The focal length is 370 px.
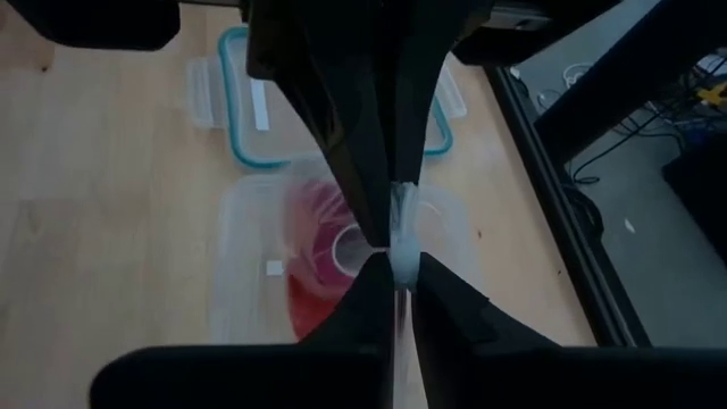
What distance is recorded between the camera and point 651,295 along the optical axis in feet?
4.745

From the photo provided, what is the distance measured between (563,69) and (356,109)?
7.307 feet

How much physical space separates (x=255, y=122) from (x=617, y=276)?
1.573 metres

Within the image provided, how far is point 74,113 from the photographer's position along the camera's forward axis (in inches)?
12.47

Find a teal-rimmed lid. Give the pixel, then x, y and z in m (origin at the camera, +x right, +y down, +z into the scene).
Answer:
(298,134), at (-0.069, -0.071, 0.363)

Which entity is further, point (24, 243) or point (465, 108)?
point (465, 108)

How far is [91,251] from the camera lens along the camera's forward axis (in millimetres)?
272

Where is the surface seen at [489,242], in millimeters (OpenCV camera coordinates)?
(121, 36, 372)

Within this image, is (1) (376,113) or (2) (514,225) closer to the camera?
(1) (376,113)

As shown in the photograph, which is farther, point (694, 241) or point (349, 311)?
point (694, 241)

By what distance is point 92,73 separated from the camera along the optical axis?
1.111 feet

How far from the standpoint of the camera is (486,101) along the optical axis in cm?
46.7

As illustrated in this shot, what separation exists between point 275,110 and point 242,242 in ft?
0.462

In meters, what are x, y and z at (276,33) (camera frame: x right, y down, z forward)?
(-0.027, -0.051, 0.109)

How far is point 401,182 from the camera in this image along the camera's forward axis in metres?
0.114

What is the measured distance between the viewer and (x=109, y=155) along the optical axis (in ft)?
1.012

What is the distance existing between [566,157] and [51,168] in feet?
3.555

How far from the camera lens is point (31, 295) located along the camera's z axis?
0.822 feet
